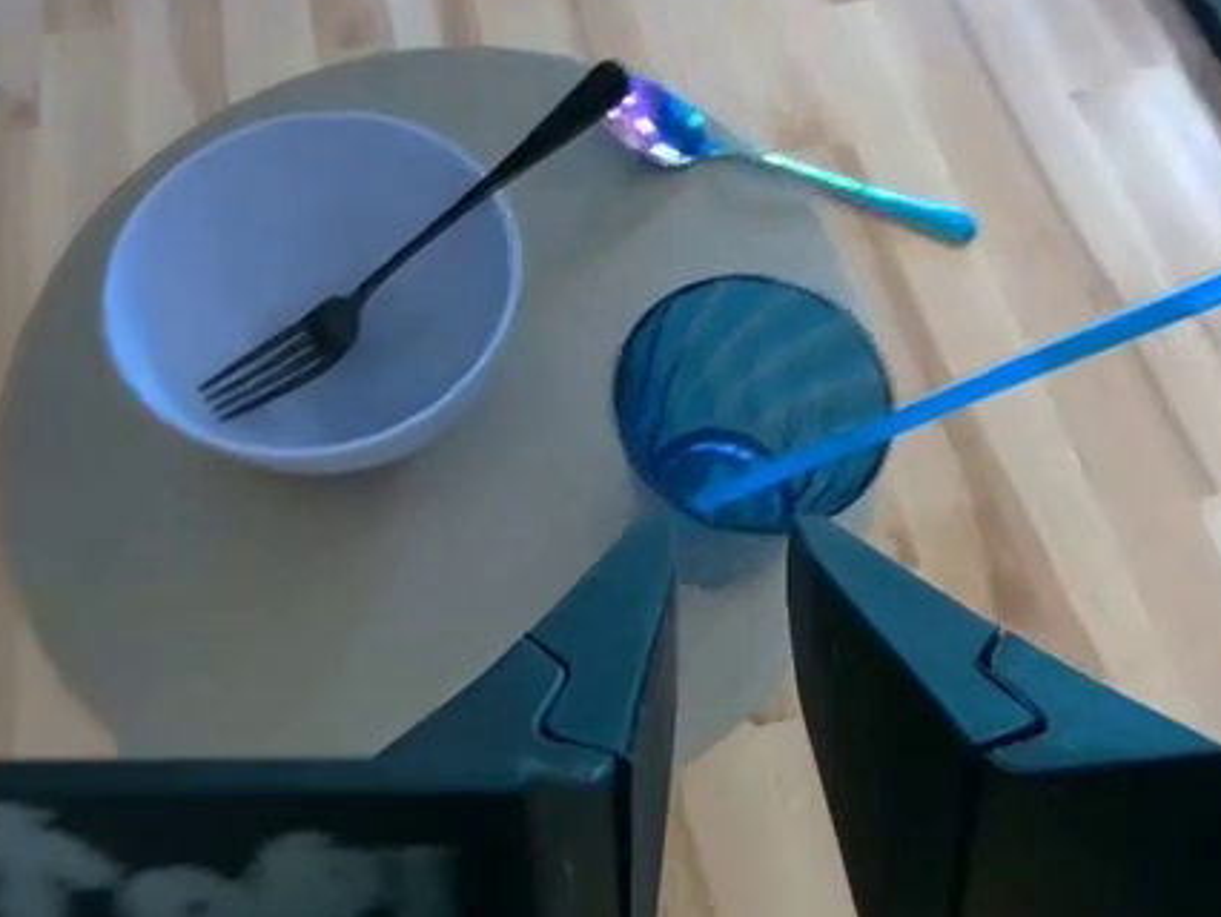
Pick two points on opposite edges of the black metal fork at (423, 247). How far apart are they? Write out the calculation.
True span ≈ 20.4 cm
Opposite edges: (217, 414), (626, 85)
Span in pixels = √((626 - 217)² + (414 - 85)²) = 525 px
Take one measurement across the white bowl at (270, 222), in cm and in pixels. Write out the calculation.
True span ≈ 14.7 cm
Opposite edges: (104, 292), (517, 292)
Span in pixels = 517 - 104 = 413 px
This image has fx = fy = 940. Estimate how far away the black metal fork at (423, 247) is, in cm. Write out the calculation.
Distance = focal length × true span / span in pixels = 940 × 20.4 / 525 = 36.5 cm
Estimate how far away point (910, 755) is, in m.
0.075
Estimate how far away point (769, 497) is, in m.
0.321
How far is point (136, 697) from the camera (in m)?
0.344
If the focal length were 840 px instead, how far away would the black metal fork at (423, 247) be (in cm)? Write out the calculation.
Distance = focal length × true span / span in pixels = 840 × 20.4 / 525 = 32.6 cm
